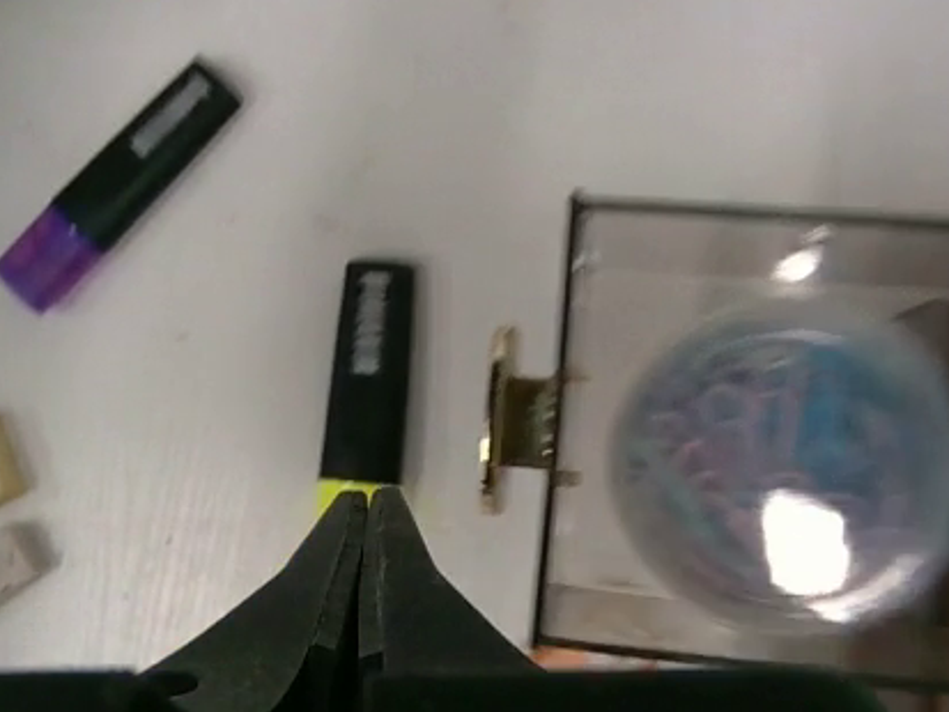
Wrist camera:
Q1. If this photo were printed on thin paper, held up to a light and viewed from the back, on which side would the purple marker at (95, 210) be: right or left?
A1. right

Q2. To set a sponge in the same half of the image as the purple marker at (95, 210), should the robot put it in the left or right half?
A2. left

Q3. If a level laser beam moves downward across the image from its top, which of the purple marker at (95, 210) or the yellow highlighter at (366, 389) does it cross first?
A3. the purple marker

